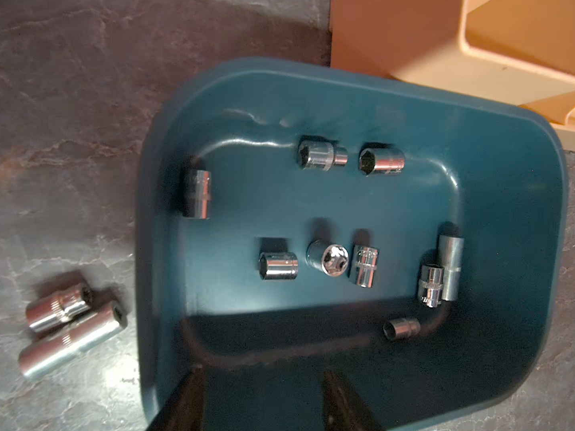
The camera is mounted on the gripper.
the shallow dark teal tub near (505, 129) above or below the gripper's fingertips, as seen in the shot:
above
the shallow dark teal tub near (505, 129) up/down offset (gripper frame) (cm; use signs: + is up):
6.6
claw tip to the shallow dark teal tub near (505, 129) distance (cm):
18.7
